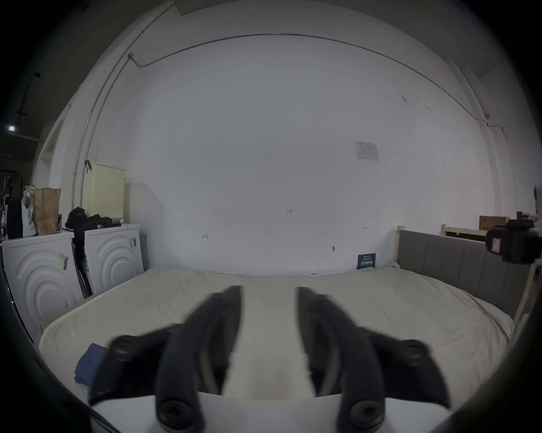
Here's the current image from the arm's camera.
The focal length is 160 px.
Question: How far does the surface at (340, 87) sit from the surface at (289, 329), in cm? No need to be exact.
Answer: 186 centimeters

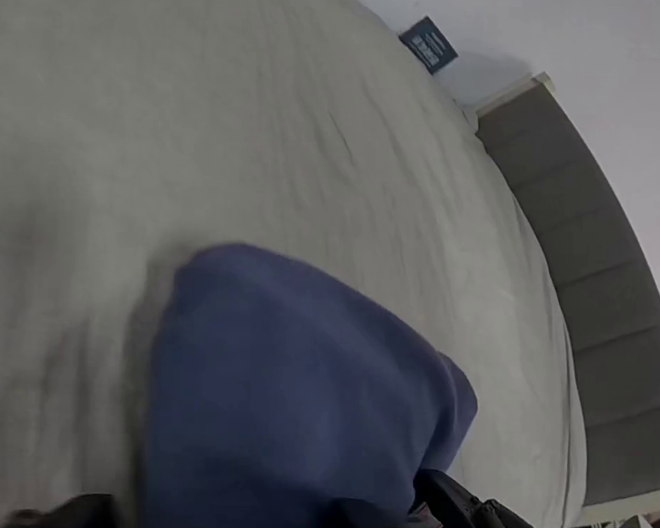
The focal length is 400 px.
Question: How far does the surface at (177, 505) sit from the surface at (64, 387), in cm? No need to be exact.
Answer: 5 centimeters

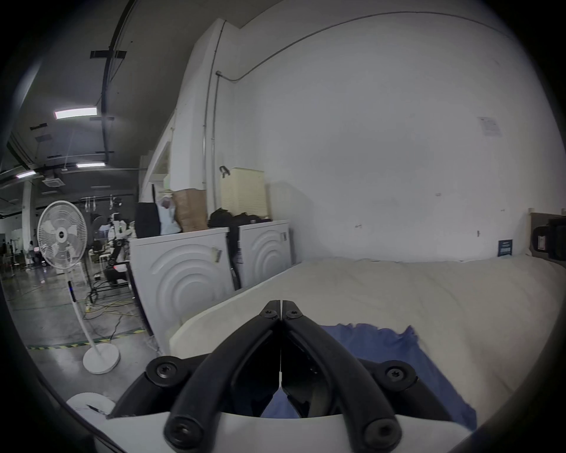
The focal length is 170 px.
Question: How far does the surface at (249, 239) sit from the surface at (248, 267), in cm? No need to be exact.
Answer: 19 centimeters

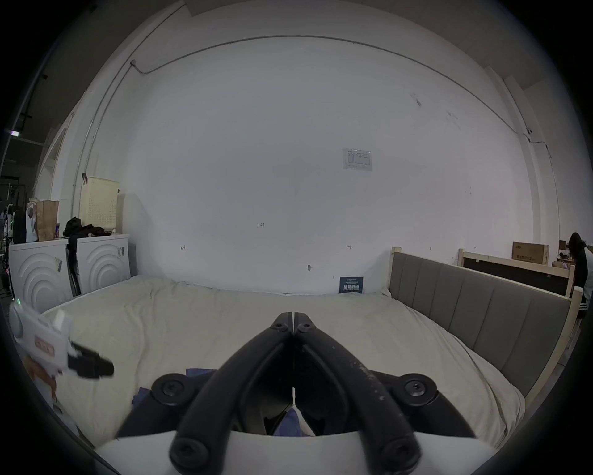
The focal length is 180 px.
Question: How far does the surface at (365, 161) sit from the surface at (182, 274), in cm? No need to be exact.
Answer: 166 centimeters

